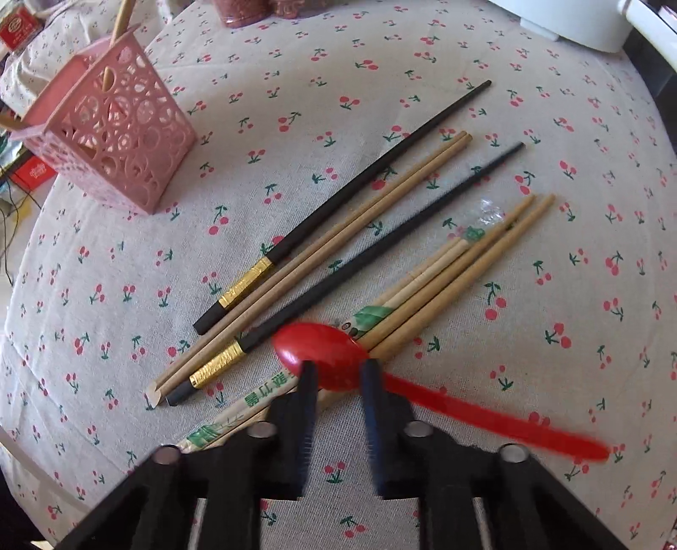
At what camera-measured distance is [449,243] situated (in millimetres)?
148

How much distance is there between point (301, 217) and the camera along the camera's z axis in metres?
0.16

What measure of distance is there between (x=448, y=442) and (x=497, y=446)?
0.07m

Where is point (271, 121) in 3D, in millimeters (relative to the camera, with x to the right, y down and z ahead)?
(-44, -106, 181)

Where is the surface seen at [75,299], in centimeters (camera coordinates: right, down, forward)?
(-18.8, 1.0, 16.4)

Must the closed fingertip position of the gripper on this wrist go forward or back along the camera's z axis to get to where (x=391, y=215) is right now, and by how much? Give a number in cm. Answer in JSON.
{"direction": "forward", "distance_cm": 2.5}

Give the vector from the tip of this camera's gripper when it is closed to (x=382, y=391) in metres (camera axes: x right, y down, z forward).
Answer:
(0.012, -0.004, -0.037)

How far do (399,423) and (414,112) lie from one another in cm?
17.7

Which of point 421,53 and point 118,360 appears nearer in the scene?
point 118,360

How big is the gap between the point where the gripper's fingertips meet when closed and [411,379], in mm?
31

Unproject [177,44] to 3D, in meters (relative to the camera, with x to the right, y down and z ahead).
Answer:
(-0.177, -0.262, 0.230)

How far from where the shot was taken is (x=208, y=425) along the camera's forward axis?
13.4 centimetres

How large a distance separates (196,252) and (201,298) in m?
0.03

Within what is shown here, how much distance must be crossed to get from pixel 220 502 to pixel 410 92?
227mm

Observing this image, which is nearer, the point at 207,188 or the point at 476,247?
the point at 476,247

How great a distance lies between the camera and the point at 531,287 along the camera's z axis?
138 millimetres

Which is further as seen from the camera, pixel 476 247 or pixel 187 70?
pixel 187 70

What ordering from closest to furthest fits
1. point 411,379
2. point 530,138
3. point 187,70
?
point 411,379 < point 530,138 < point 187,70

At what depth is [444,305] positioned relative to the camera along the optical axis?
0.14 m

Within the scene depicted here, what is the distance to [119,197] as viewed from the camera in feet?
0.50

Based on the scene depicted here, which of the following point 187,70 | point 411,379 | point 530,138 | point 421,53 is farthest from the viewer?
point 187,70

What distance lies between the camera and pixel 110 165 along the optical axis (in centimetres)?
12.7

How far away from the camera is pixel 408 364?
135 millimetres

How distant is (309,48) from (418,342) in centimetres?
23.4

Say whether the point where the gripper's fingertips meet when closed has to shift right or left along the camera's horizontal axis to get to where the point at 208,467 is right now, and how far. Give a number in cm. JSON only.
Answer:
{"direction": "left", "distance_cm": 3.5}

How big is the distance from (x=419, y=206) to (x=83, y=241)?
23.7 cm

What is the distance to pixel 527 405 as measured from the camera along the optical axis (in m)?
0.12
